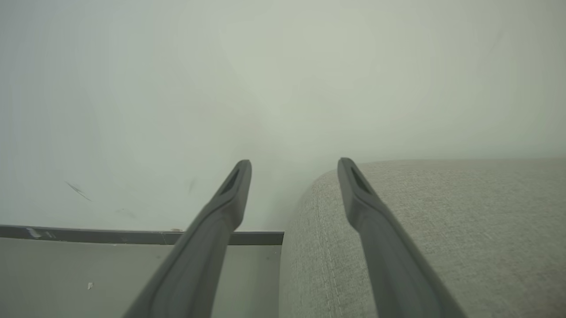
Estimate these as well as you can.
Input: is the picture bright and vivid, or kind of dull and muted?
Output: dull and muted
Input: Give the 3D distance separating the spot at pixel 40,92 and the pale wall at 283,66. Use inches. Answer in JSON.
Output: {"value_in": 15.7}
Input: How far from the spot at pixel 313,47 is the spot at pixel 484,108 (inches)? Answer in JSON.
Output: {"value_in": 11.5}
Input: The pale wall at 283,66 or the dark skirting strip at 132,236: which one is nearer the camera? Answer in JSON.
Output: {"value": "pale wall"}
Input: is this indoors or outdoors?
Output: indoors
Input: What is the distance between the spot at pixel 475,36 and the dark skirting strip at 132,236, measured point to point (inches)? Answer in JSON.
Output: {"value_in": 30.1}
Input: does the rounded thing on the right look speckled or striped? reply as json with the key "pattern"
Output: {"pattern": "speckled"}
